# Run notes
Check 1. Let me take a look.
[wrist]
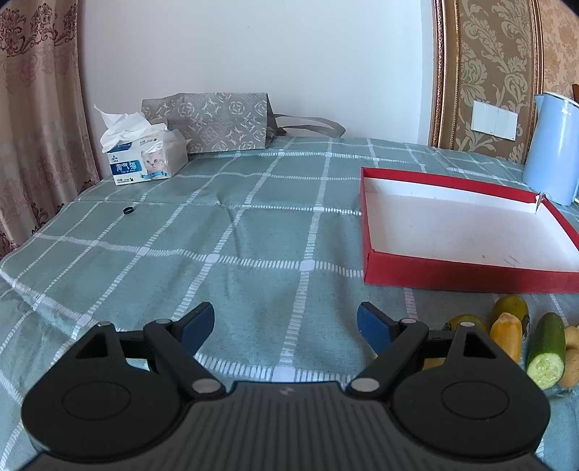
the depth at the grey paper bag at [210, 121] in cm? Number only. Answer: 50.1
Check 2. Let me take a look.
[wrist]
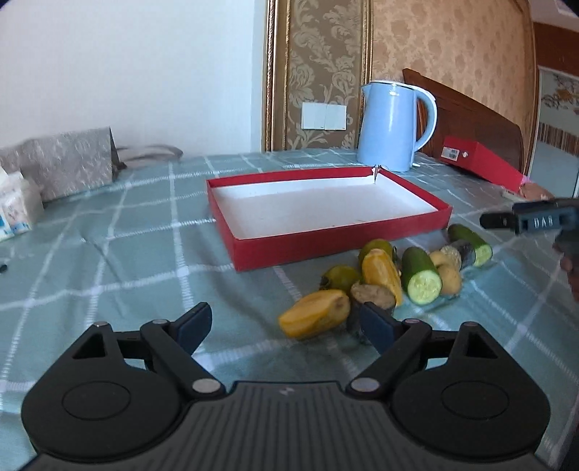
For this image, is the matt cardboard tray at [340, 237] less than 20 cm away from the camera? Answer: Nope.
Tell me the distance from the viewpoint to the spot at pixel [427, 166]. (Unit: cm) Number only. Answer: 73.3
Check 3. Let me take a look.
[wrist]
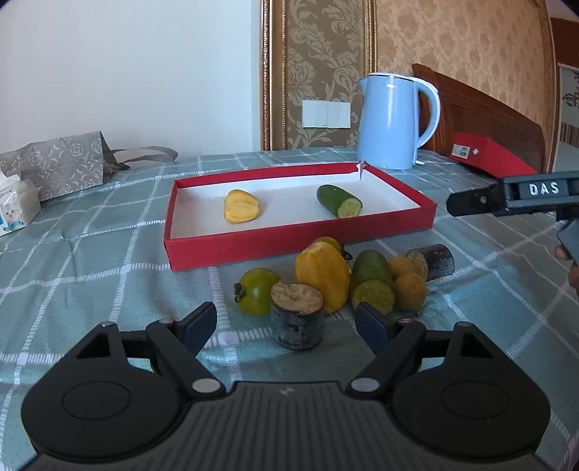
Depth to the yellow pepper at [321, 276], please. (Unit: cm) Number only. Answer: 18.5
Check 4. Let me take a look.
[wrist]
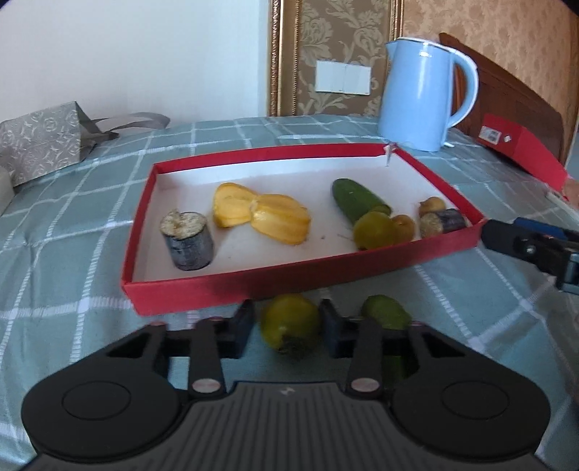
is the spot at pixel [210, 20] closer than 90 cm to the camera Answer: Yep.
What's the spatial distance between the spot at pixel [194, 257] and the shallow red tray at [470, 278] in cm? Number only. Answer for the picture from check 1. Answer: 25.3
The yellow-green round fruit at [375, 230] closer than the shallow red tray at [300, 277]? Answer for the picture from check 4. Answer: Nope.
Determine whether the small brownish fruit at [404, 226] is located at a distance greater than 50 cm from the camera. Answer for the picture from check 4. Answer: Nope.
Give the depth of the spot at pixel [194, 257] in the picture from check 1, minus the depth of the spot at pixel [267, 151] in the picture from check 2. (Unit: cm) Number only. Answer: -53.3
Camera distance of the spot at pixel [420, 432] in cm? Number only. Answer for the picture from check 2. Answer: 4.1
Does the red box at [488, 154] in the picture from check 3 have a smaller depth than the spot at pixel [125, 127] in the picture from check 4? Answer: Nope.
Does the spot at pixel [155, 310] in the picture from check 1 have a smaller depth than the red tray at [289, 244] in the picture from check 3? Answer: Yep.
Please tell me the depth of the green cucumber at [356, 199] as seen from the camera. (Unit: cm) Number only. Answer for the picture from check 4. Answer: 23.7
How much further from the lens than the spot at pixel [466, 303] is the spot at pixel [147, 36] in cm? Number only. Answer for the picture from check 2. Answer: 32.8
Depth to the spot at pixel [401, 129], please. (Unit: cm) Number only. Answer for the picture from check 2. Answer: 59.3
